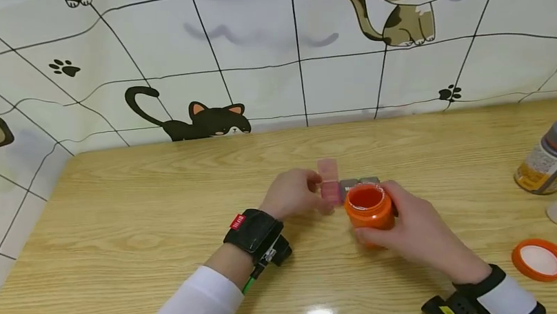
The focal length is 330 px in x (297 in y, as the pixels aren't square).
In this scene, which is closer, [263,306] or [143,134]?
[263,306]

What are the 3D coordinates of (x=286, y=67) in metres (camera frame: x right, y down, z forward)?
(0.012, -0.147, 0.494)

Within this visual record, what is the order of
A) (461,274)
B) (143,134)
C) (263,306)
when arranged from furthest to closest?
1. (143,134)
2. (263,306)
3. (461,274)

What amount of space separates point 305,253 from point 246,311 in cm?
11.0

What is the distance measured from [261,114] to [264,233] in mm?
279

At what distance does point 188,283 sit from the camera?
326mm

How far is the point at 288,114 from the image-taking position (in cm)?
56.9

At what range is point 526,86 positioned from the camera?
1.697 feet

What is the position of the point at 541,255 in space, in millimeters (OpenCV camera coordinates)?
(305, 127, 378)

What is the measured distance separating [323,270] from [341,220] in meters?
0.084

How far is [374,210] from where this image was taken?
362 mm

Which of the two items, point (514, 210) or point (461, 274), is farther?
point (514, 210)

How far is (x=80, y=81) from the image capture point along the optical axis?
476 millimetres

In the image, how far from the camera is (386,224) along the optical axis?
1.222ft

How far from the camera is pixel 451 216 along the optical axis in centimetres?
44.0

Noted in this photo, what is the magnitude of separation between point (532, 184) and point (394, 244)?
0.243 metres

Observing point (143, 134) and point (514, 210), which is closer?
point (514, 210)

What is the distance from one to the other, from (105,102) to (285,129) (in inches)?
12.17

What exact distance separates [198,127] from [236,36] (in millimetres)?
220

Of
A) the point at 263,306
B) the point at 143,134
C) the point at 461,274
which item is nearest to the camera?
the point at 461,274

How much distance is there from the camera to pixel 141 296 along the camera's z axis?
43.7 centimetres

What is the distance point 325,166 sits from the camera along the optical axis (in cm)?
48.0

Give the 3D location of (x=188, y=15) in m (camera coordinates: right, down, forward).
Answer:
(-0.113, -0.197, 0.421)
